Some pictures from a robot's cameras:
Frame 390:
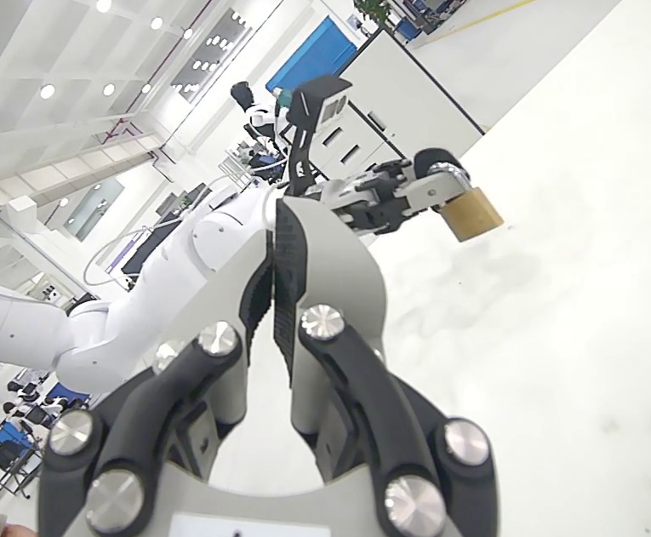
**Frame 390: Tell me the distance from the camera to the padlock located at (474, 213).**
0.35 metres

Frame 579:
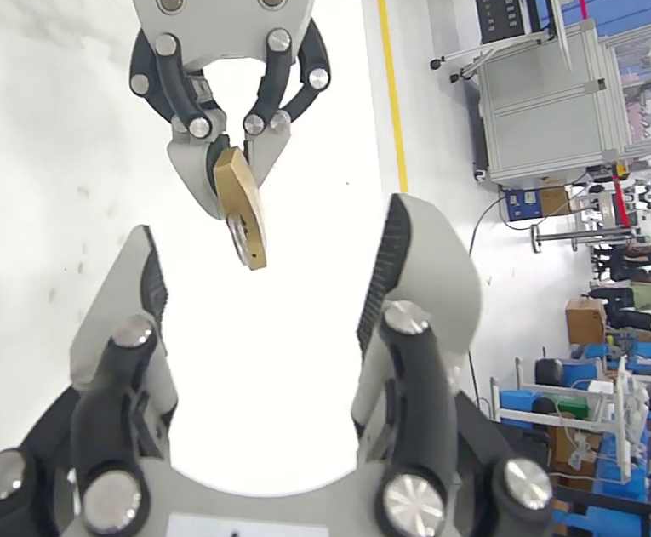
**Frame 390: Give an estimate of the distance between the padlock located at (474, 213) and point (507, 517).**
0.21 metres

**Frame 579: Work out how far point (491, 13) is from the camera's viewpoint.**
2.72 metres

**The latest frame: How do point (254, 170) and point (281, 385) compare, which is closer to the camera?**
point (254, 170)

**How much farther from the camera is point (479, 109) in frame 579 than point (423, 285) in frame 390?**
3.01 metres

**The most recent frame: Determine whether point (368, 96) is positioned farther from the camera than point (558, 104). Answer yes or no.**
no

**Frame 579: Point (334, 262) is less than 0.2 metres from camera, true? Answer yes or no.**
no

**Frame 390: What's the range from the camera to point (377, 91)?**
1.90 metres

